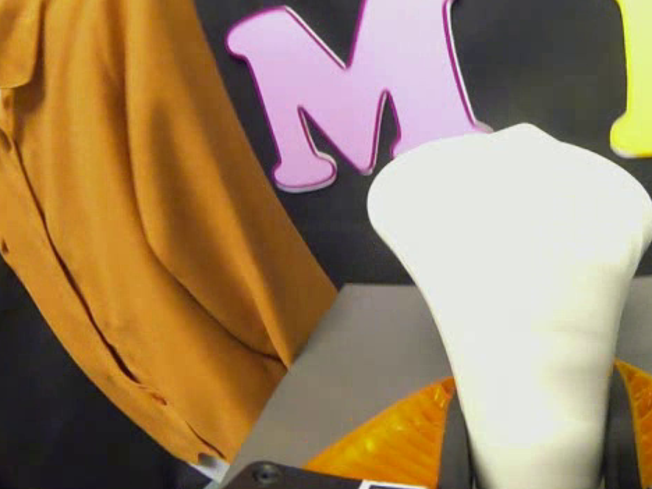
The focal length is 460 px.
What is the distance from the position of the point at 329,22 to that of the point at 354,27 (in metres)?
0.040

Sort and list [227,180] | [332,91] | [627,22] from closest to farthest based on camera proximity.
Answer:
[227,180] → [627,22] → [332,91]

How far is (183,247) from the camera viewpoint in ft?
0.901

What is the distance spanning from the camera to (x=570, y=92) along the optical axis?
1.624 feet

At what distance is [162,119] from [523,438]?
0.241m

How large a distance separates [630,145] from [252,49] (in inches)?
23.46

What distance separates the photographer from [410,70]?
1.880 feet

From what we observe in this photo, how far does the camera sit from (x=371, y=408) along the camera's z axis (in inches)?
11.29

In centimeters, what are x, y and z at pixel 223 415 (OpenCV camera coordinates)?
(-9.3, 14.6, 32.3)

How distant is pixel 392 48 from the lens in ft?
1.848

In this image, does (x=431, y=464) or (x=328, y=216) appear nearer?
(x=431, y=464)

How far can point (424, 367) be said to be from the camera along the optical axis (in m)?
0.299

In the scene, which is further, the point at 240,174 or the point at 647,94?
the point at 647,94

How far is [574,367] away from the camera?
0.103m

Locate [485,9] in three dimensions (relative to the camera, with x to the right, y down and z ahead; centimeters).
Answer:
(17.4, -33.8, 47.5)

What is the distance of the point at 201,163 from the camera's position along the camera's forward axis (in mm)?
266

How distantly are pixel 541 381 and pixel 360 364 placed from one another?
0.758ft

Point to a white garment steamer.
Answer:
(517, 290)

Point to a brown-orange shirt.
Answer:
(113, 192)
